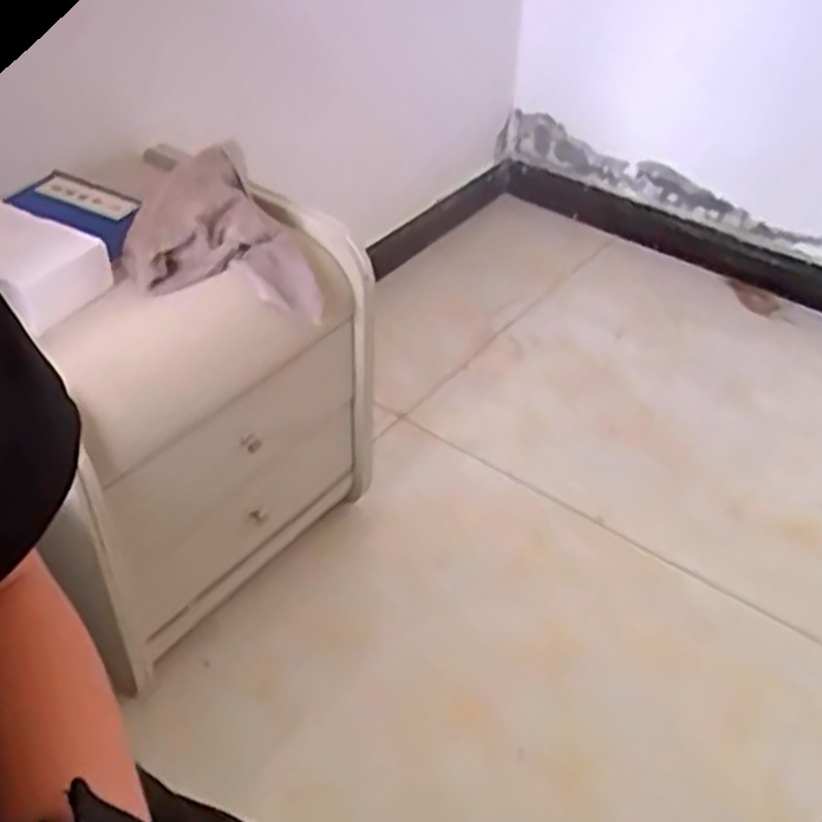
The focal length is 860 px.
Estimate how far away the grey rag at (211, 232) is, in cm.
97.7
